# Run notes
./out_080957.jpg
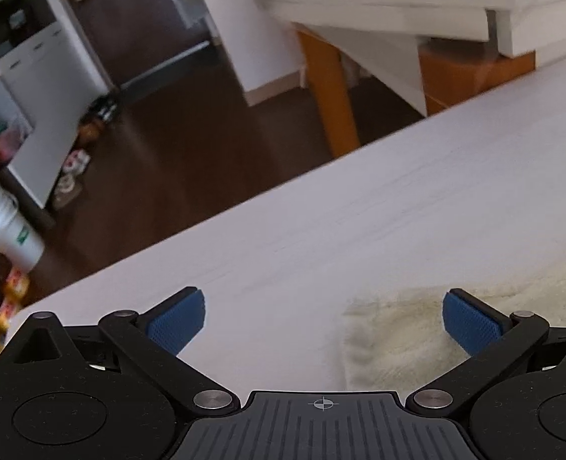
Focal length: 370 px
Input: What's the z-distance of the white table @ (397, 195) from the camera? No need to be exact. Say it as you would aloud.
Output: Twenty-two centimetres.
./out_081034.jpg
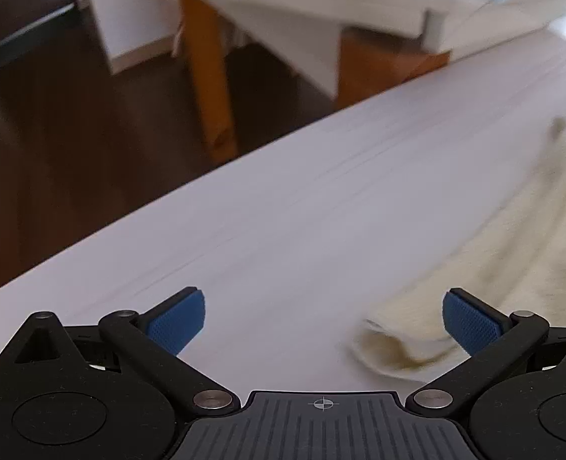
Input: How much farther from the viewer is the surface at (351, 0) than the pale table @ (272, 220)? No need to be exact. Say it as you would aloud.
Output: Four centimetres.
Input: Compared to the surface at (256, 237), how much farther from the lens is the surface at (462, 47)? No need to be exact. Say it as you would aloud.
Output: Nine centimetres.
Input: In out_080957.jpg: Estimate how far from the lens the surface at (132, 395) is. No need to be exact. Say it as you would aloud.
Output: Six centimetres.
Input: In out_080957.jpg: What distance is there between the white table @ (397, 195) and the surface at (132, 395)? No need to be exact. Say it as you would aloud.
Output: Twenty centimetres.
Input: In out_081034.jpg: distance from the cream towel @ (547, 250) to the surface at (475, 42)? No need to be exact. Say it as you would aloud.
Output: Twenty-three centimetres.
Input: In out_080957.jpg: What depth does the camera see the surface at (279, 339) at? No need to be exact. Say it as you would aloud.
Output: Nineteen centimetres.
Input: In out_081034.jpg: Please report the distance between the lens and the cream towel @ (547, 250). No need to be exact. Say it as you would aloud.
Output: Twenty centimetres.
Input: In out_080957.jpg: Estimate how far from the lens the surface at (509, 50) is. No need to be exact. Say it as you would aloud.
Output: Twenty-three centimetres.
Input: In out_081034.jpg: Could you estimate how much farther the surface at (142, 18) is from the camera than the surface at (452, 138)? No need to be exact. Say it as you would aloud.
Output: One hundred sixteen centimetres.
